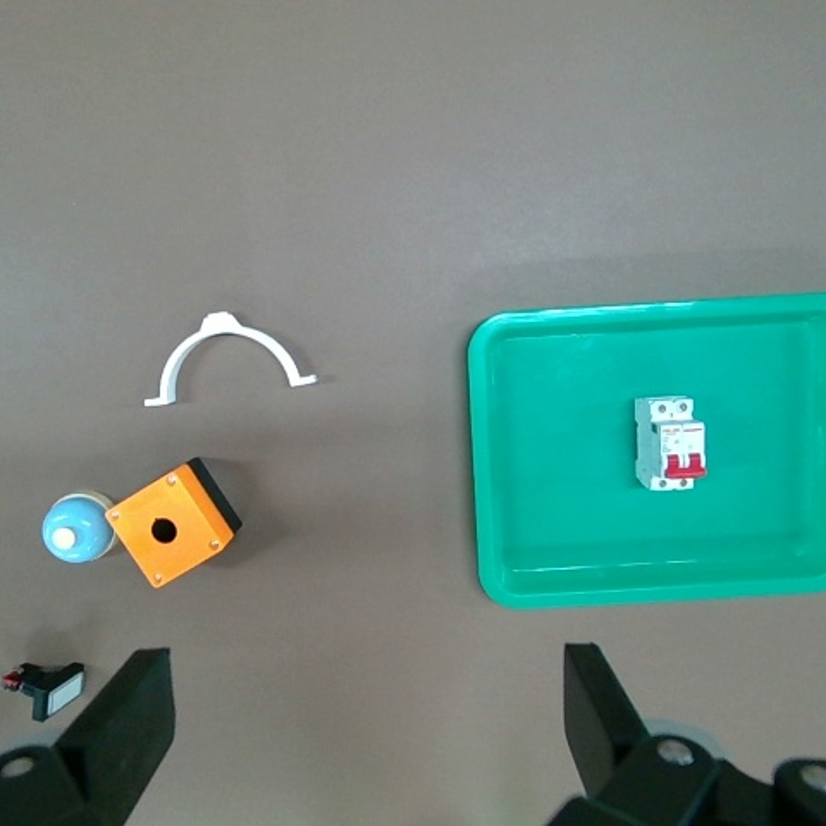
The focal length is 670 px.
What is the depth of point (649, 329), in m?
0.585
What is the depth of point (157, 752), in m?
0.142
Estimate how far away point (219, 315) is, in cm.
57.5
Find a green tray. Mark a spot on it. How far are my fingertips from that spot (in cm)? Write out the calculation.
Where the fingertips would meet: at (368, 658), depth ≈ 16.4 cm
Green tray: at (570, 529), depth ≈ 61.4 cm
Forward = object depth − fingertip depth = 61.4 − 16.4 = 45.0 cm
Right of the fingertips ≈ 15.7 cm
Down from the fingertips ≈ 4.5 cm
Distance = √(forward² + right² + down²) = √(45.0² + 15.7² + 4.5²) = 47.9 cm
